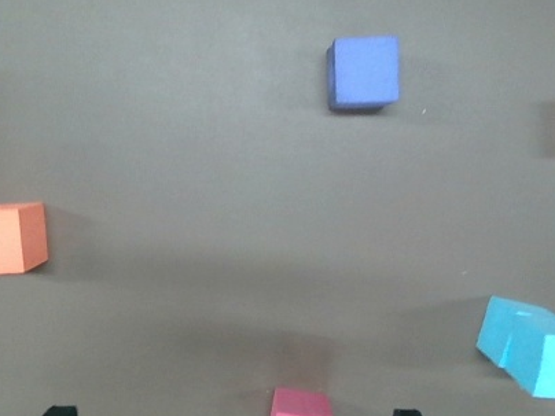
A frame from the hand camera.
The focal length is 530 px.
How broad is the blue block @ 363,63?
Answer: 6.3 centimeters
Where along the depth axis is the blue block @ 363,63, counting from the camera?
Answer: 49.0 centimeters
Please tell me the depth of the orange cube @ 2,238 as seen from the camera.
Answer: 50.5 centimeters
